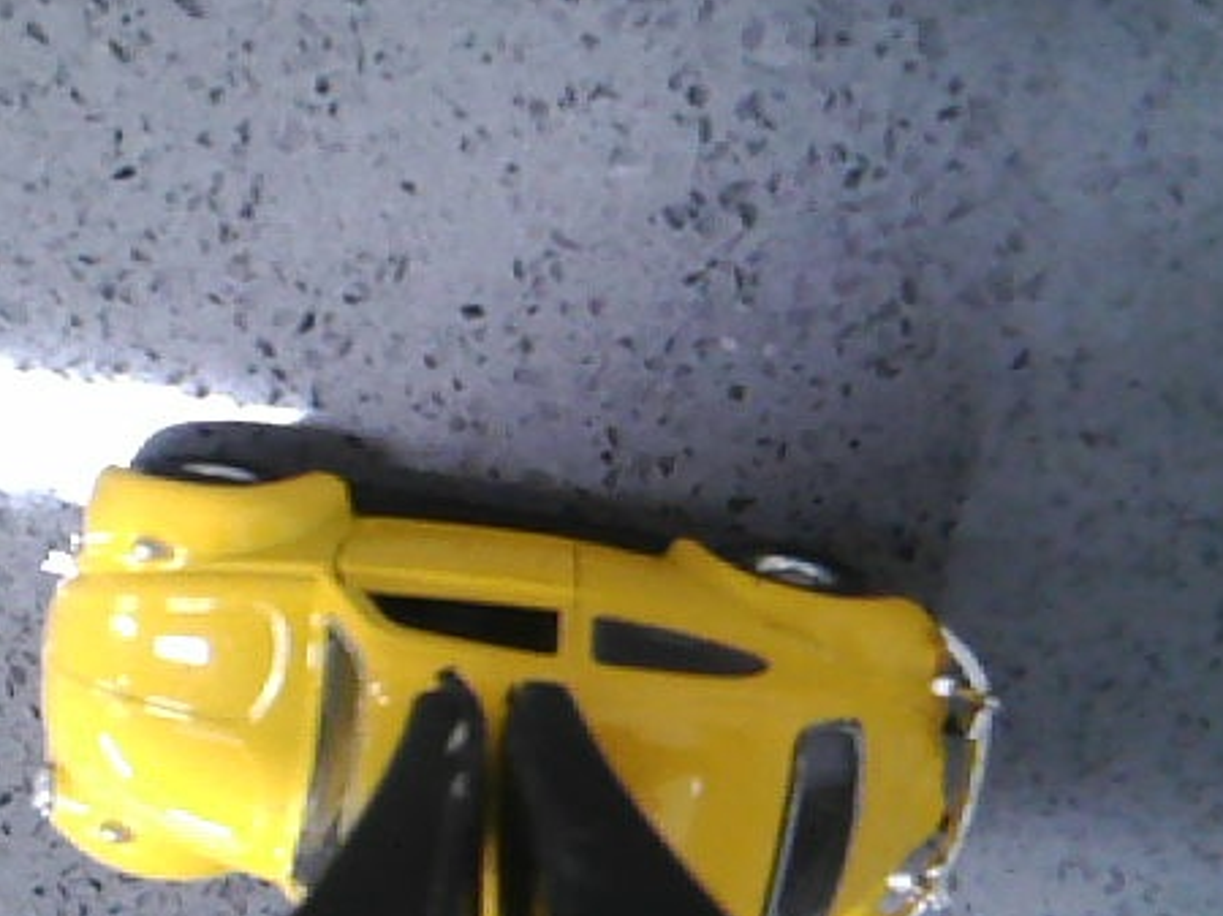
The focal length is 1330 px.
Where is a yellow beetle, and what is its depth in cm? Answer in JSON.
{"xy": [248, 631], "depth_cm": 14.3}
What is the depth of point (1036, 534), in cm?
16.6
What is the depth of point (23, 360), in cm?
16.7
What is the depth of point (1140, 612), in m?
0.167
